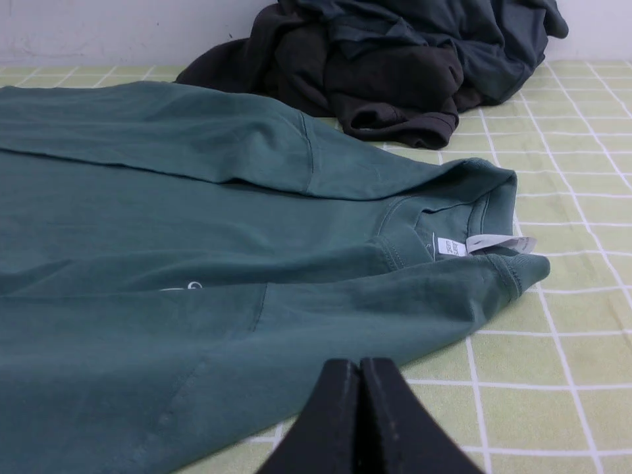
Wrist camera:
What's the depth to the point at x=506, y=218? The depth is 43.9 cm.
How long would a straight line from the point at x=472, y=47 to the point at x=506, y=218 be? About 24.5 cm, straight-line.
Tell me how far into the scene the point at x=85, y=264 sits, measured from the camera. Depth: 40.2 cm.
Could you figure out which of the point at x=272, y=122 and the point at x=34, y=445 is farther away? The point at x=272, y=122 is the more distant one.
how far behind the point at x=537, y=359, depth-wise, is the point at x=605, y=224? The point at x=605, y=224 sits 11.0 cm further back.
